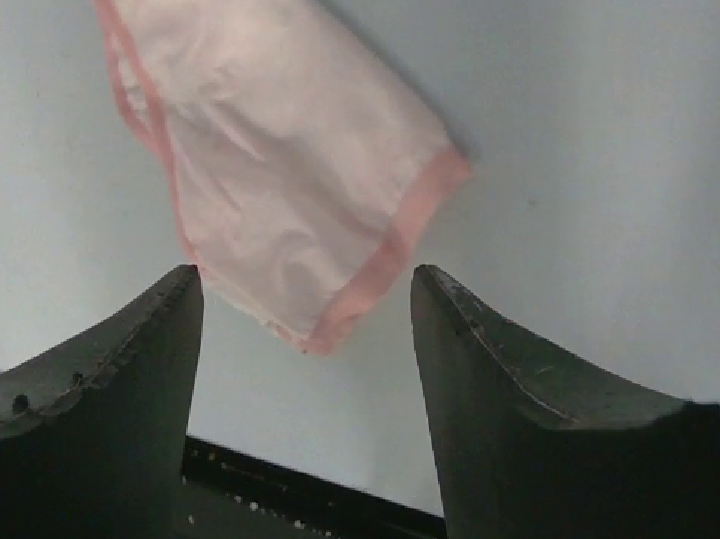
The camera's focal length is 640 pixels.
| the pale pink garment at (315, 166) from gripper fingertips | 17.4 cm |
